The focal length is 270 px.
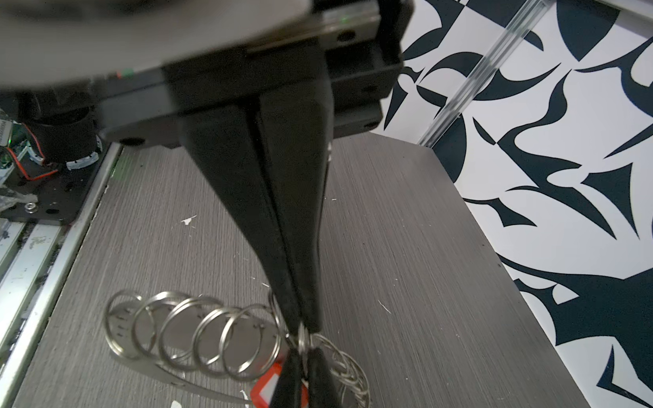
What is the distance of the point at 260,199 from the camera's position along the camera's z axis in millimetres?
79

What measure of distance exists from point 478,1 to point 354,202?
498 mm

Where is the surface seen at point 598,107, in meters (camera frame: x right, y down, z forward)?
(0.483, -0.161, 0.518)

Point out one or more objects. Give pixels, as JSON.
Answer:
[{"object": "red tag", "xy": [267, 392]}]

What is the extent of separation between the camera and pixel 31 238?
0.248 metres

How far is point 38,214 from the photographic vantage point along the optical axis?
256 mm

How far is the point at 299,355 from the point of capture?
0.283 ft

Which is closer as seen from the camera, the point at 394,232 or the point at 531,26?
the point at 394,232

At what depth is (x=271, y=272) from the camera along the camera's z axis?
8.8 centimetres

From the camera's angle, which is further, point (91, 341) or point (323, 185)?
point (91, 341)

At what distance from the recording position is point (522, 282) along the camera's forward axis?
0.577 meters

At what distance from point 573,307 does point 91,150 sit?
78.4cm

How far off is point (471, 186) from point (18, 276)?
816mm

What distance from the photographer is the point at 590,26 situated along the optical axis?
0.545 meters

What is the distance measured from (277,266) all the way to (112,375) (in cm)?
24.6

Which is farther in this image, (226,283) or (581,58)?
(581,58)

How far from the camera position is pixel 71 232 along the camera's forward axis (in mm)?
267

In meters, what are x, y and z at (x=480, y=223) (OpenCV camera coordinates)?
(0.367, 0.045, 0.671)
